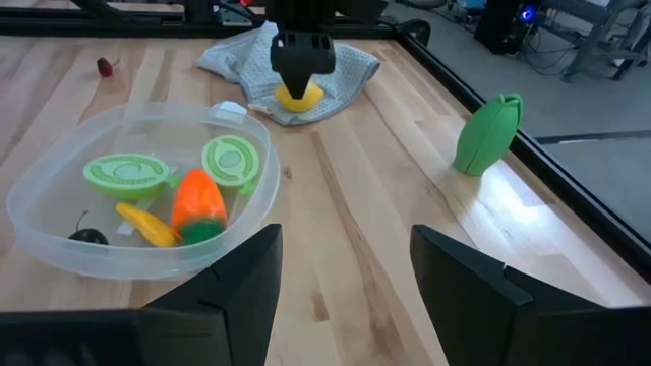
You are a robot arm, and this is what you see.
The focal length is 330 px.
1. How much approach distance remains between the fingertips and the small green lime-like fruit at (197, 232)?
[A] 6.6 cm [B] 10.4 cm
[B] 10.4 cm
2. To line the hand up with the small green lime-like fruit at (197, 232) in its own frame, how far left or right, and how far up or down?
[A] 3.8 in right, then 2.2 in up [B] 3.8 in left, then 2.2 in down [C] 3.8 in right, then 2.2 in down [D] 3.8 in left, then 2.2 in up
[B] 3.8 in left, then 2.2 in down
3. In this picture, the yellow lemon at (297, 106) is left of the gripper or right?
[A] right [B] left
[B] left
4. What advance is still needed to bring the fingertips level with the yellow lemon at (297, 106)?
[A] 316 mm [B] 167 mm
[A] 316 mm
